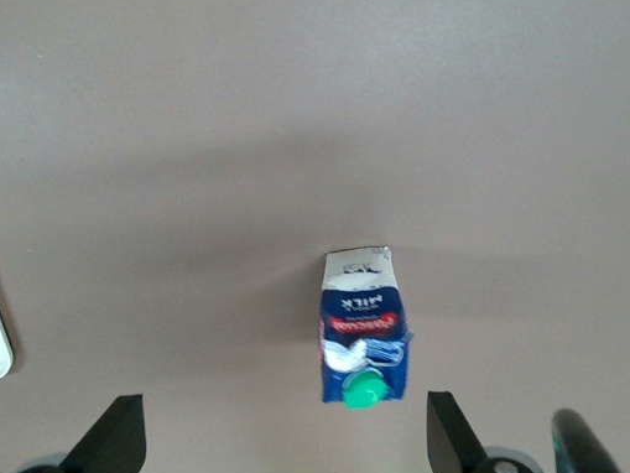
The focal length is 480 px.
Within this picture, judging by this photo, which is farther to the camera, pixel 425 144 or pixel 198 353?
pixel 198 353

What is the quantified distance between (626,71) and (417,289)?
12.23 inches

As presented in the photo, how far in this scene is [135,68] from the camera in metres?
0.49

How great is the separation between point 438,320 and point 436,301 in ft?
0.08

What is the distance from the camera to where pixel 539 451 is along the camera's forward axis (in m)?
0.62

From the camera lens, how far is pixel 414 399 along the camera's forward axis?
0.60 meters

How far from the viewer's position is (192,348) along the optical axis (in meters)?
0.60

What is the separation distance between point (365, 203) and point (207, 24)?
0.25m

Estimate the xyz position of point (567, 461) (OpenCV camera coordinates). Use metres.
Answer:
(0.060, 0.053, 0.114)

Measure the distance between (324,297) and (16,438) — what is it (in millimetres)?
527

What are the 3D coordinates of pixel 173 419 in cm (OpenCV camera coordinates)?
(-18.5, 23.9, 63.0)

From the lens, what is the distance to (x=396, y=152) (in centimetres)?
50.9

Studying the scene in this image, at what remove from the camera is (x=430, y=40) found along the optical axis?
0.47m

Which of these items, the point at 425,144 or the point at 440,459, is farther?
the point at 425,144

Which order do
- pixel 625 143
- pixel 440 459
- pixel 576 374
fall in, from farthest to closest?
pixel 576 374 > pixel 625 143 > pixel 440 459

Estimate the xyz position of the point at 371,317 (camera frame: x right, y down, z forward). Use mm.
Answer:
(44, 63, 374)

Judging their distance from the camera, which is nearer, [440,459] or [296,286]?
[440,459]

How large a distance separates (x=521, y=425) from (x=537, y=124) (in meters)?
0.38

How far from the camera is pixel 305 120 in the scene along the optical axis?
1.647 feet

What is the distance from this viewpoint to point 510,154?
50.3 centimetres

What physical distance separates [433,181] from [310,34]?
0.20 metres

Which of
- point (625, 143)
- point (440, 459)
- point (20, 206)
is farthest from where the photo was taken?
point (20, 206)

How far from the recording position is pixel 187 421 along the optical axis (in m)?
0.63
